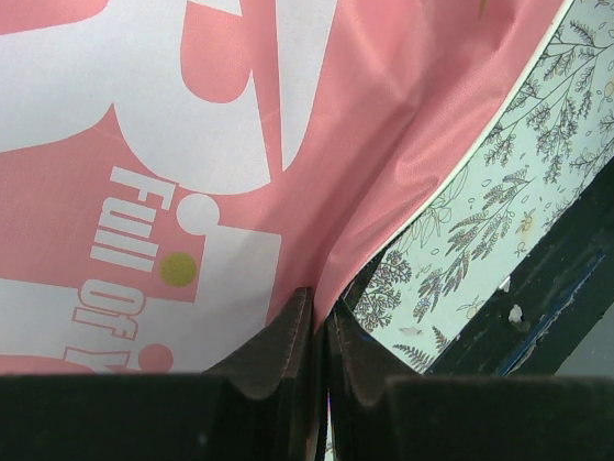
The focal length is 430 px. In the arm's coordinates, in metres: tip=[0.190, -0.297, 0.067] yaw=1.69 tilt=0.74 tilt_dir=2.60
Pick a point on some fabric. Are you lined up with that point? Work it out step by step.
Fabric: pixel (205, 147)
Going straight down, the gripper lands at: (266, 258)
Error right in the picture ≈ -0.031 m
Error up in the picture ≈ 0.051 m
Picture right, in the arm's axes = (cos(yaw), sin(yaw)) = (cos(1.69), sin(1.69)) = (-0.119, 0.993)
Picture up, in the arm's axes = (-sin(yaw), cos(yaw)) = (-0.993, -0.119)
Move = error right · picture right + error up · picture up = -0.031 · (-0.119, 0.993) + 0.051 · (-0.993, -0.119) = (-0.047, -0.037) m
New position = tip + move = (0.190, -0.297) + (-0.047, -0.037) = (0.143, -0.334) m
Distance to move = √((-0.047)² + (-0.037)²) = 0.060 m
Lined up (within 0.02 m)? 0.060 ≥ 0.02, so no
